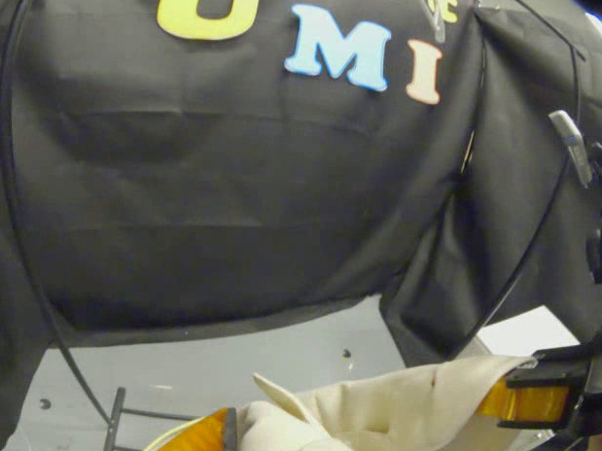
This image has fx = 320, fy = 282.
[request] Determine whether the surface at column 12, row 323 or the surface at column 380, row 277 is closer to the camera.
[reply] It looks like the surface at column 12, row 323 is nearer.
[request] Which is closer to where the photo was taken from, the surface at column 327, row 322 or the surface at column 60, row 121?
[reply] I'd say the surface at column 60, row 121.
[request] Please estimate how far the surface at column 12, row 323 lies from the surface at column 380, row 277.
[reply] Estimated: 57.6 inches.
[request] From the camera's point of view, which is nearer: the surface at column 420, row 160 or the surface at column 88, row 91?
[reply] Pretty sure it's the surface at column 88, row 91.
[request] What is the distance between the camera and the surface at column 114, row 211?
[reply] Approximately 30.4 inches.
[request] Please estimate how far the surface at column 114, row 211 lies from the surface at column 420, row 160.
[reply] roughly 43.0 inches
